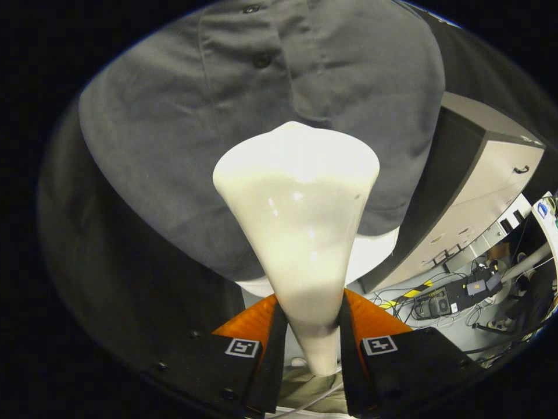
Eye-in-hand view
**Question:** Quick one: depth of the spot at (241, 258)? (Unit: inches) Digits only.
**Answer:** 12

**Question:** What's the distance from my viewpoint to the spot at (220, 245)? (Unit: inches) Digits only.
**Answer:** 11

**Question:** What distance is the spot at (217, 97) from the camera at? (Unit: inches) Digits only.
**Answer:** 6

**Question:** Estimate the distance that separates the spot at (204, 181) and the spot at (217, 97). (Unit: inches) Digits only.
**Answer:** 4

**Question:** How much distance separates the camera from the spot at (462, 177)? (Unit: inches) Digits only.
**Answer:** 7

**Question:** I'd like the distance from the camera to the spot at (204, 181). (Unit: inches) Digits only.
**Answer:** 8

**Question:** If I drew a straight line from the spot at (342, 99) to the spot at (403, 311), how long would it be? (Unit: inches) Digits only.
**Answer:** 54

**Question:** I'd like to know which is nearer the camera: the spot at (342, 99) or the spot at (403, 311).
**Answer:** spot at (342, 99)

